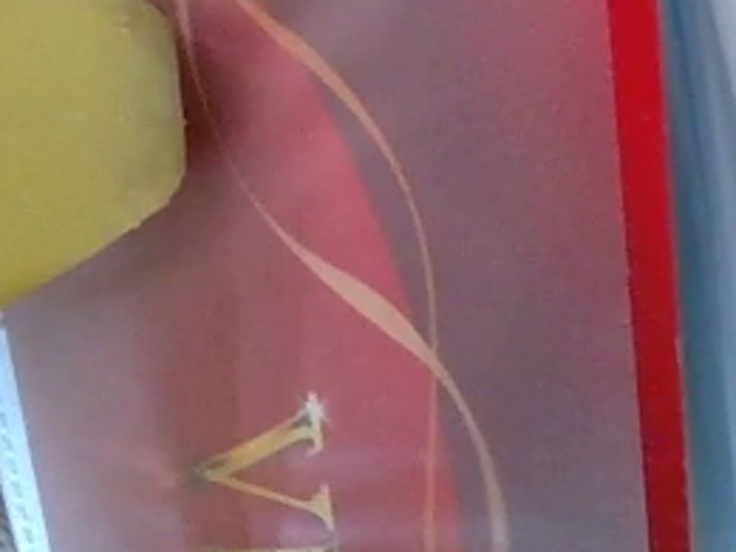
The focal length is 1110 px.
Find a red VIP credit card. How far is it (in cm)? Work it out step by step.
Position in the image: (363, 392)
Opposite edges: (8, 321), (673, 258)
Size in pixels = sqrt((673 - 8)^2 + (321 - 258)^2) = 668 px
True size: about 5.4 cm
Distance = focal length * true size / size in pixels = 1110 * 5.4 / 668 = 9.0 cm
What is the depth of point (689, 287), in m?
0.09
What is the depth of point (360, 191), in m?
0.09
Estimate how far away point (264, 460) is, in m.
0.09
